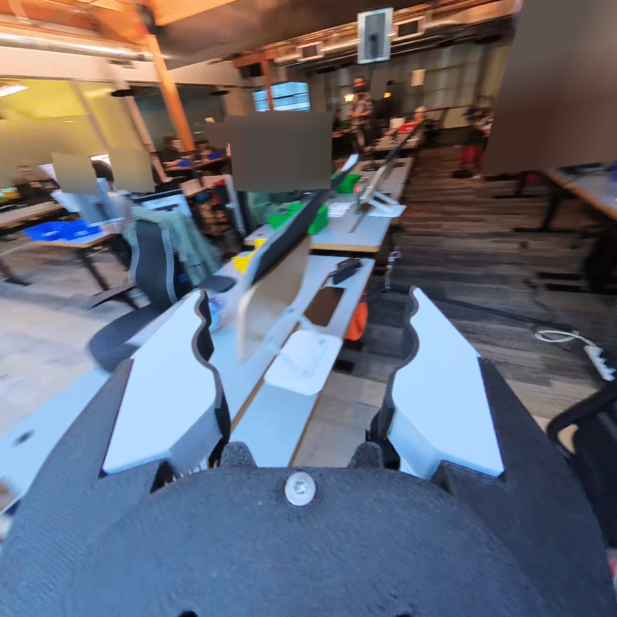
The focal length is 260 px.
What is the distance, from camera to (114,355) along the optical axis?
2.878 feet

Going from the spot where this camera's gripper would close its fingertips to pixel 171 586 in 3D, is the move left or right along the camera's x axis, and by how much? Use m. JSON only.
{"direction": "left", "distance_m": 0.020}

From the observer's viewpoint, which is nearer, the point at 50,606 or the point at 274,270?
the point at 50,606

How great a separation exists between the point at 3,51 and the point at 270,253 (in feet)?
23.866

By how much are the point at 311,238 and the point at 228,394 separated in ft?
1.584

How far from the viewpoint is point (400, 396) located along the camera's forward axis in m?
0.072

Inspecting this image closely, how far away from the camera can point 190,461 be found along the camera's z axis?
6.6 centimetres

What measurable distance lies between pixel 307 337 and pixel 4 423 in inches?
84.19

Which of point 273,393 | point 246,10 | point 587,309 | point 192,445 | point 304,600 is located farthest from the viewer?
point 246,10

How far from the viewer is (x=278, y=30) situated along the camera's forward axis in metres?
4.351

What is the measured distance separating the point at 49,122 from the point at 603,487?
8.060 m

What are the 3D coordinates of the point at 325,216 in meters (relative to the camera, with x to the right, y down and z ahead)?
(0.098, -0.521, 1.471)

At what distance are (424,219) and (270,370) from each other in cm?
355.5

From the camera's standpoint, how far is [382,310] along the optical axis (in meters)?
2.083

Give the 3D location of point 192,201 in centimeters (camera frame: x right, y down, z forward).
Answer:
(-137.6, -127.7, 307.4)

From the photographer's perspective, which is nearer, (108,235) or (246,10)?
(108,235)

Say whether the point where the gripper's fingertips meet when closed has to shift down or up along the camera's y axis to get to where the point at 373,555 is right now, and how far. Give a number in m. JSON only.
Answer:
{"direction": "down", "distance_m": 0.054}

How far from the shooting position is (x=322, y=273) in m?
1.185

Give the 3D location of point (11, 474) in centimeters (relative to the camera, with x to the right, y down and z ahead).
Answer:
(-69.4, 38.7, 60.4)

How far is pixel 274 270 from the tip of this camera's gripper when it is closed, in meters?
0.390

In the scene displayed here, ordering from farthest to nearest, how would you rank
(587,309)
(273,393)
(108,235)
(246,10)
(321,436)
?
1. (246,10)
2. (108,235)
3. (587,309)
4. (321,436)
5. (273,393)

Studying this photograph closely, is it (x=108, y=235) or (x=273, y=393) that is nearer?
(x=273, y=393)

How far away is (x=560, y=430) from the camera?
808 millimetres

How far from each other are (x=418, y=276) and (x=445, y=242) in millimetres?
851

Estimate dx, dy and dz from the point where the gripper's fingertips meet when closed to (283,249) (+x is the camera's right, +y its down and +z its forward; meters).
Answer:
(-0.050, -0.105, 0.375)

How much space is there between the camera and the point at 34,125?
4.694 m

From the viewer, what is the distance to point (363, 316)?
5.954 ft
